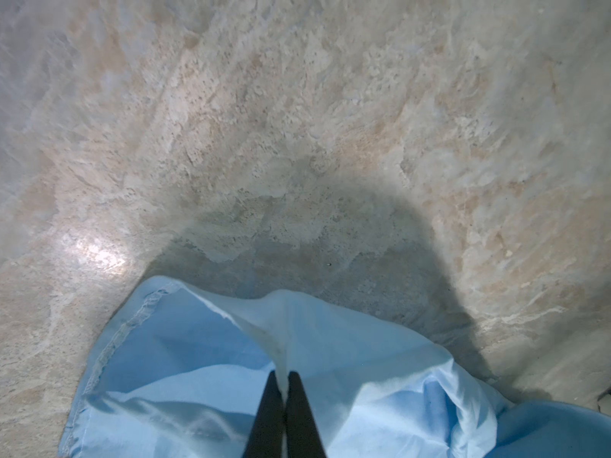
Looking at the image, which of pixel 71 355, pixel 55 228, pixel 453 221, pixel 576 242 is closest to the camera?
pixel 55 228

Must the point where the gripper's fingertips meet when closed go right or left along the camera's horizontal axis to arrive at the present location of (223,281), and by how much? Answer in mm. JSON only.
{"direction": "left", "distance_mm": 42}

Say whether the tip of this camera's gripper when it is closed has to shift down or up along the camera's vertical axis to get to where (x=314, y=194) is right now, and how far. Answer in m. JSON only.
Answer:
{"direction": "up", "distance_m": 0.072}

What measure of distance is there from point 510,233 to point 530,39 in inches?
5.04

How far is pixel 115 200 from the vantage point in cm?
11.9

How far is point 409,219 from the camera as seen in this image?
0.607 ft

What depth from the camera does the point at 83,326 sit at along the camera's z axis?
0.454 feet

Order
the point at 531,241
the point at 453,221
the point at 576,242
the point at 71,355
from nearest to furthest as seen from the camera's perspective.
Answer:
the point at 71,355
the point at 453,221
the point at 531,241
the point at 576,242

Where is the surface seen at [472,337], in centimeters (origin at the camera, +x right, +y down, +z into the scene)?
(16.6, 10.2, 27.5)

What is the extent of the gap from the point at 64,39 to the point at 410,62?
155mm

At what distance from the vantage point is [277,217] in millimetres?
152

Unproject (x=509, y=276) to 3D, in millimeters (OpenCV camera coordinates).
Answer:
(181, 40, 250)

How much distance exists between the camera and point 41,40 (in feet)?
0.294

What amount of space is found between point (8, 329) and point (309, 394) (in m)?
0.167

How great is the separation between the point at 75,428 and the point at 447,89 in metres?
0.311

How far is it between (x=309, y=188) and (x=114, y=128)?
0.325 ft

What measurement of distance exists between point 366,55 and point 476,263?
18.1 cm

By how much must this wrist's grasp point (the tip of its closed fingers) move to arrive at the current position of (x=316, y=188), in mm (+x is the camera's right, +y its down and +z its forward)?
(15, -75, 60)

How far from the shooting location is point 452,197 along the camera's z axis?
7.45 inches

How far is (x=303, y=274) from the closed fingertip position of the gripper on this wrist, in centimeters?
8.6

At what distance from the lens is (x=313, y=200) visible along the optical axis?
0.155m

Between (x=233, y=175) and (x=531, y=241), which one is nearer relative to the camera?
(x=233, y=175)

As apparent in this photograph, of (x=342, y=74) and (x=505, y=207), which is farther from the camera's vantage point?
(x=505, y=207)

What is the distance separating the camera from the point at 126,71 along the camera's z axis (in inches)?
4.01

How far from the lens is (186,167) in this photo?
0.407ft

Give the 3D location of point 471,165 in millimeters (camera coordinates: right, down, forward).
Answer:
(108, -39, 183)

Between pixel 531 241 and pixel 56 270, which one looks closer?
pixel 56 270
